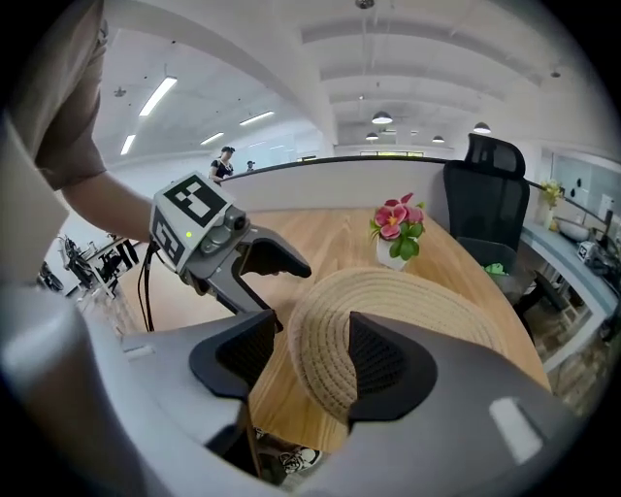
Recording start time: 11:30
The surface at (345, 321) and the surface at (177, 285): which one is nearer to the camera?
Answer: surface at (345, 321)
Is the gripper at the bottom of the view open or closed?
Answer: The gripper is open.
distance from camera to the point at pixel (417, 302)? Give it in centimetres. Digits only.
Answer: 13.7
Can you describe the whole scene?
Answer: A wide fisheye view looks over a wooden table in a bright, white-walled room with ceiling lights. A woven mat and a pink flower in a white pot sit on the table, and a person's arm is next to a second gripper with black-and-white markers on the left. A black mesh office chair stands on the right, and another person can be seen in the background.
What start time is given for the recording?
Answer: 11:30
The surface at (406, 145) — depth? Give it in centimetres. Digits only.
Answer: 443.8
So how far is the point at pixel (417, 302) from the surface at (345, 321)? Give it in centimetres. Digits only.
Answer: 8.6
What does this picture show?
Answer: It shows a gripper's view of a wooden table with a round woven mat and a small potted flower on it, with a second gripper to the left.
